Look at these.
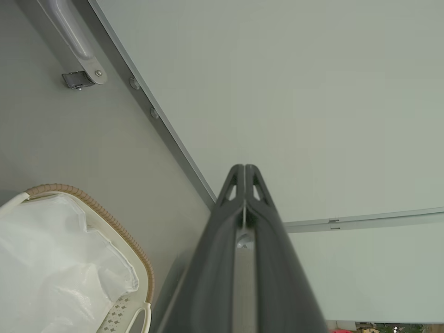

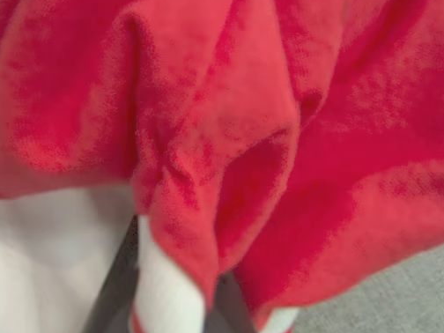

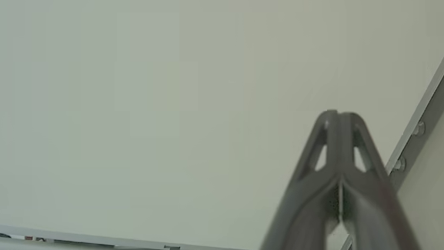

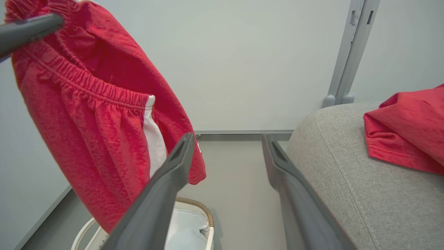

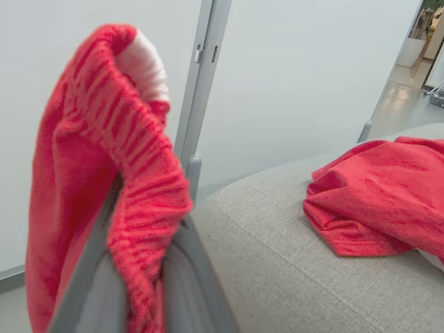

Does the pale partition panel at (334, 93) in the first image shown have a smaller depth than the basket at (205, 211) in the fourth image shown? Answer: No
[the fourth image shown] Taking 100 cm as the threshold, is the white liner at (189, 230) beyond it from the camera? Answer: No
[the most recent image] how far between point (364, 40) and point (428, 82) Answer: 307.2 cm
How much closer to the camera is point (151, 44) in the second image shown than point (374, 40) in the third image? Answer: 55.8 cm
